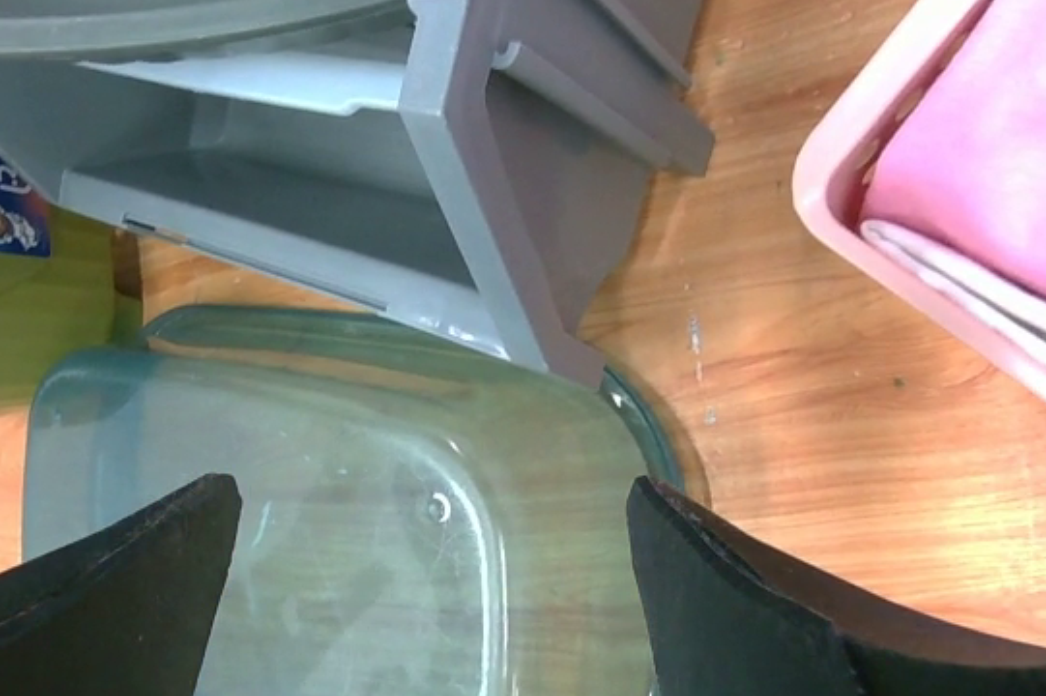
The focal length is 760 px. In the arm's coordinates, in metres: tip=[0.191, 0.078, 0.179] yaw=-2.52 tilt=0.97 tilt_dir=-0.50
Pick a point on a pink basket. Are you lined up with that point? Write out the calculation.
Pink basket: at (836, 165)
Going straight down, the gripper lands at: (680, 436)
Error right in the picture ≈ 0.063 m
Error up in the picture ≈ 0.076 m
Picture right, in the arm's axes = (cos(yaw), sin(yaw)) = (cos(-2.52), sin(-2.52)) = (-0.813, -0.582)
Picture up, in the arm's axes = (-sin(yaw), cos(yaw)) = (0.582, -0.813)
Move = error right · picture right + error up · picture up = 0.063 · (-0.813, -0.582) + 0.076 · (0.582, -0.813) = (-0.007, -0.098) m
New position = tip + move = (0.191, 0.078) + (-0.007, -0.098) = (0.184, -0.020) m
Distance to move = √((-0.007)² + (-0.098)²) = 0.098 m
Lined up (within 0.02 m)? 0.098 ≥ 0.02, so no
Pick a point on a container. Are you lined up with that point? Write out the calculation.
Container: at (426, 683)
Going straight down, the gripper lands at: (680, 436)
Error right in the picture ≈ -0.124 m
Error up in the picture ≈ -0.127 m
Picture right, in the arm's axes = (cos(yaw), sin(yaw)) = (cos(-2.52), sin(-2.52)) = (-0.813, -0.582)
Picture up, in the arm's axes = (-sin(yaw), cos(yaw)) = (0.582, -0.813)
Move = error right · picture right + error up · picture up = -0.124 · (-0.813, -0.582) + (-0.127) · (0.582, -0.813) = (0.027, 0.175) m
New position = tip + move = (0.191, 0.078) + (0.027, 0.175) = (0.218, 0.253) m
Distance to move = √(0.027² + 0.175²) = 0.177 m
Lined up (within 0.02 m)? 0.177 ≥ 0.02, so no
